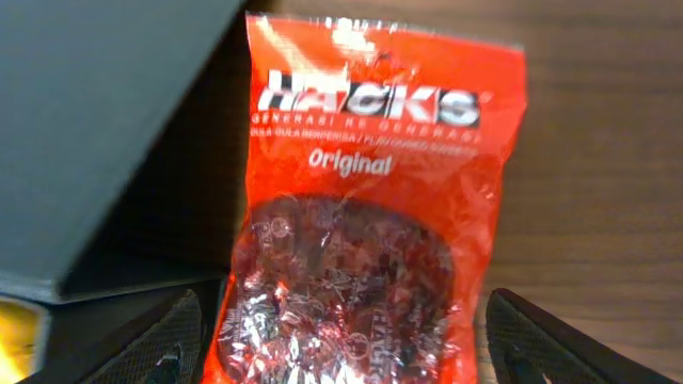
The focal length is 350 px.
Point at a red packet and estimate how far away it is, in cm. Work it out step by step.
Position in the image: (367, 203)
Endpoints: (247, 197), (494, 227)
Apparent span = sqrt((494 - 247)^2 + (227 - 197)^2) = 249 px
Physical span ≈ 8.9 cm
Distance = focal length * physical span / apparent span = 350 * 8.9 / 249 = 12.5 cm
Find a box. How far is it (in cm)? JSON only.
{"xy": [96, 127], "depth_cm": 10.9}
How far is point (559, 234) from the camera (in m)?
0.132
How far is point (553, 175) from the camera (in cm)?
13.5
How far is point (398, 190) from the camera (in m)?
0.119
